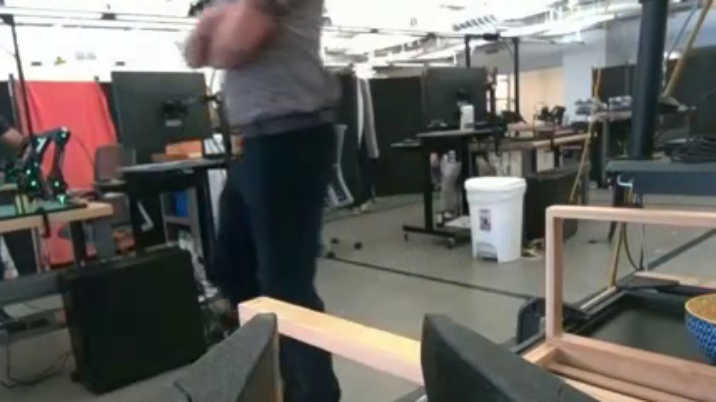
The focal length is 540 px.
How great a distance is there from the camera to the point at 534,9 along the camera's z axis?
17.313 ft

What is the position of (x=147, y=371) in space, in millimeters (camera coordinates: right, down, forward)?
(-1036, 837, 2509)

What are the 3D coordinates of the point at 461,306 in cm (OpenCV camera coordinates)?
(57.6, 60.0, 309.7)

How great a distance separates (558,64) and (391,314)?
3470 mm

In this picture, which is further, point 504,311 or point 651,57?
point 504,311

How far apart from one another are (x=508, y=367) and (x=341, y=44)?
5.627 metres

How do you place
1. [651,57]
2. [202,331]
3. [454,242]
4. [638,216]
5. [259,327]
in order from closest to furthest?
[259,327] < [638,216] < [651,57] < [202,331] < [454,242]

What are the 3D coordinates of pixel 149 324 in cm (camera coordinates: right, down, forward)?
(-102.1, 60.3, 251.3)

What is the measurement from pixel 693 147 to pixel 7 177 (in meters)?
2.551

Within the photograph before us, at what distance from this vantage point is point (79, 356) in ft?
7.785

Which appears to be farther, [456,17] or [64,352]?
[456,17]

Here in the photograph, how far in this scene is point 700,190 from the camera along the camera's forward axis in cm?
107.0

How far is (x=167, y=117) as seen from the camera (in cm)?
274.1

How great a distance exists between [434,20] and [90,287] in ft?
13.656

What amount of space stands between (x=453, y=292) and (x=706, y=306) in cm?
273.1

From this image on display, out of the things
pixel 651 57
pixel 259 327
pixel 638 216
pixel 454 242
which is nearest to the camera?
pixel 259 327

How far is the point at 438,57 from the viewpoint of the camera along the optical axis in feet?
18.183

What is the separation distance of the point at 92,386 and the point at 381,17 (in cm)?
423.7

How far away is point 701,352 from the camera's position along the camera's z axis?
595mm

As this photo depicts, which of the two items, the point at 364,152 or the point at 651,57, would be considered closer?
the point at 651,57

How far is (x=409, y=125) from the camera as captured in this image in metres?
5.037

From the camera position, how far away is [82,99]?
10.728 ft

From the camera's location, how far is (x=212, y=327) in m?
3.165
